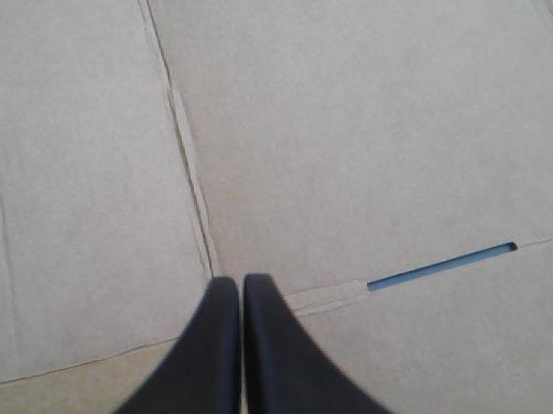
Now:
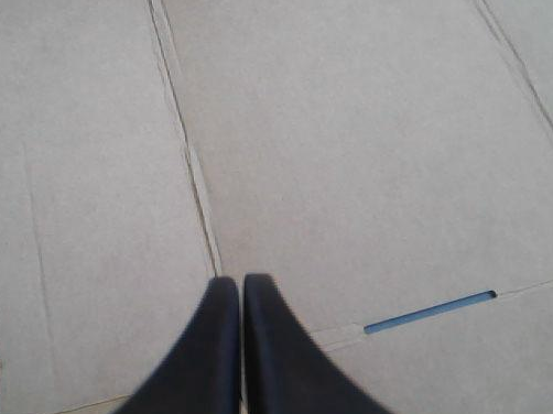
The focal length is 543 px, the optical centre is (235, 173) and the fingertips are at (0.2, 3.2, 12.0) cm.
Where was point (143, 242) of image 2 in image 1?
[120, 192]
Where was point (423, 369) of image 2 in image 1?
[434, 329]
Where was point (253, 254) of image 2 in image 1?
[244, 206]
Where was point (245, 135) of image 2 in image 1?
[235, 76]
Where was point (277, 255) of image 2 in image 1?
[270, 207]
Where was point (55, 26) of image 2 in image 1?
out of view
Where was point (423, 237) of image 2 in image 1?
[434, 184]
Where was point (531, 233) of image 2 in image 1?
out of view
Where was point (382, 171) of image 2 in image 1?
[389, 113]
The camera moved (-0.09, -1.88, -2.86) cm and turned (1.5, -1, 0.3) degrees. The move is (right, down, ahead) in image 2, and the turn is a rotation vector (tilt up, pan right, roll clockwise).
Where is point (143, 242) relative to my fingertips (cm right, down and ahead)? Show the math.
Same point in image 1: (120, 192)
Lens distortion: small
With the camera's turn undone = (120, 192) rotated by (-1.5, 1, -0.3) degrees = (130, 207)
Parallax in y = 207 − 242 = -35 px
Pixels from centre = 207 − 173 = 34 px
Depth = (focal length × move down − pixels from centre × move ahead) / parallax = (543 × (-1.88) − 34 × (-2.86)) / (-35) = (-1020.84 − (-97.24)) / (-35) = -923.6 / (-35) = 26.4 cm
Right of the camera = (x − centre x) × depth / focal length = (143 − 235) × 26.4 / 543 = -4.5 cm
Down from the camera = (y − centre y) × depth / focal length = (242 − 173) × 26.4 / 543 = 3.4 cm
Offset = (right, down, depth) − fingertips = (-4.5, 3.4, 26.4) − (0.2, 3.2, 12.0) = (-4.7, 0.2, 14.4) cm
Between the fingers? no
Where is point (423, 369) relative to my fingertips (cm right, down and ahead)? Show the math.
Same point in image 1: (434, 329)
Lens distortion: small
With the camera's turn undone = (434, 329) rotated by (-1.5, 1, -0.3) degrees = (447, 345)
Parallax in x = 447 − 423 = 24 px
Pixels from centre = 447 − 235 = 212 px
Depth = (focal length × move right − pixels from centre × move ahead) / parallax = (543 × (-0.09) − 212 × (-2.86)) / 24 = (-48.87 − (-606.32)) / 24 = 557.45 / 24 = 23.2 cm
Right of the camera = (x − centre x) × depth / focal length = (423 − 235) × 23.2 / 543 = 8.0 cm
Down from the camera = (y − centre y) × depth / focal length = (369 − 173) × 23.2 / 543 = 8.4 cm
Offset = (right, down, depth) − fingertips = (8.0, 8.4, 23.2) − (0.2, 3.2, 12.0) = (7.8, 5.2, 11.2) cm
Between the fingers? no
